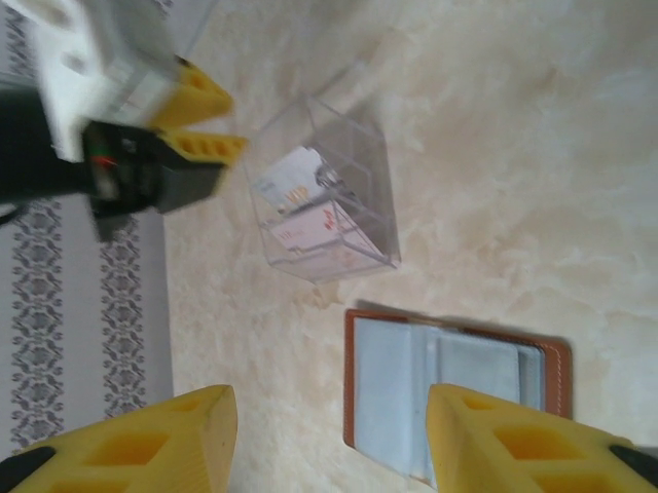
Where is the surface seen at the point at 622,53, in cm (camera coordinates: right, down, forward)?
(12.6, -8.4, 17.1)

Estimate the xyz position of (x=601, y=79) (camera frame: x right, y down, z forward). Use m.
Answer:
(0.121, -0.076, 0.177)

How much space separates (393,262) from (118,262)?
68.6cm

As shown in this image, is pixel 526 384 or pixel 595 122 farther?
pixel 526 384

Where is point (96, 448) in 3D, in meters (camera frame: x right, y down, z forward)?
(-0.038, 0.032, 0.065)

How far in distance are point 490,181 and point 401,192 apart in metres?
0.07

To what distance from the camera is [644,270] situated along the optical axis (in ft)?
0.54

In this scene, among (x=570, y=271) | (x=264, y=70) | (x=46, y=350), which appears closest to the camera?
(x=570, y=271)

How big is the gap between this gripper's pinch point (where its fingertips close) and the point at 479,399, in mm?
33

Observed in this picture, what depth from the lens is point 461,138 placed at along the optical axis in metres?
0.24

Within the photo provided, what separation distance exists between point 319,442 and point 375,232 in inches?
7.90

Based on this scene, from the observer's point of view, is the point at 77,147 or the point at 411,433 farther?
the point at 411,433

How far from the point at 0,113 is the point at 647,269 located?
291 mm

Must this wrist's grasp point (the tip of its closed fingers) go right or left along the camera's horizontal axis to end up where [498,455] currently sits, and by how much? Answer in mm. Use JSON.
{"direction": "right", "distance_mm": 25}

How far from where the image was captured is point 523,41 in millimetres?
206

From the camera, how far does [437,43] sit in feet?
0.82

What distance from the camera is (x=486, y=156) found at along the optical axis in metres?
0.22

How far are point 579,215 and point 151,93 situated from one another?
19.9 centimetres

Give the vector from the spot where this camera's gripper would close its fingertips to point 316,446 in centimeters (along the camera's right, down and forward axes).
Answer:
(-1.2, 14.1, 26.9)

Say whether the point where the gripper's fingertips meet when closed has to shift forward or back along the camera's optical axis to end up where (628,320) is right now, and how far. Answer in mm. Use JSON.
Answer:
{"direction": "forward", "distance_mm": 76}

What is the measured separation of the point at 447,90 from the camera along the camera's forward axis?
0.24 m

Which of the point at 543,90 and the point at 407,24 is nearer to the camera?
the point at 543,90

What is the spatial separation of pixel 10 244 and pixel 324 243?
68.4 cm

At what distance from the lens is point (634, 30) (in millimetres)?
168

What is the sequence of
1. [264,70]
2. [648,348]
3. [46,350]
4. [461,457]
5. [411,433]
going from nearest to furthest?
[461,457] → [648,348] → [411,433] → [264,70] → [46,350]

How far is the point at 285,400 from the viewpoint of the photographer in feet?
1.33

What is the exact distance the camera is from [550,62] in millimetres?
195
